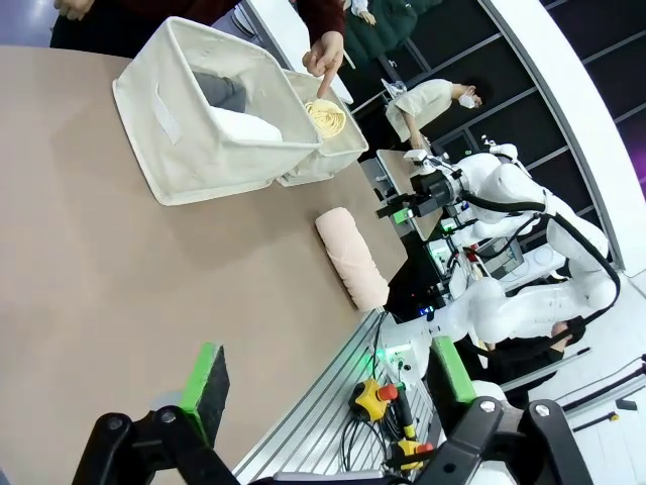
Point to a cream towel, then give the depth in mm.
x=350, y=258, 712 millimeters
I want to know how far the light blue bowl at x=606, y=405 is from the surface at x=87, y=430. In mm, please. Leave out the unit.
Light blue bowl not visible.
Along the viewing direction, how far away is the yellow emergency button at x=371, y=397? In mm, please. Leave out the unit.
813
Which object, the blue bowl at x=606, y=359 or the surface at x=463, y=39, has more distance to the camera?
No blue bowl visible.
Point to a pale yellow towel, then give the depth in mm.
x=325, y=118, 652 millimeters
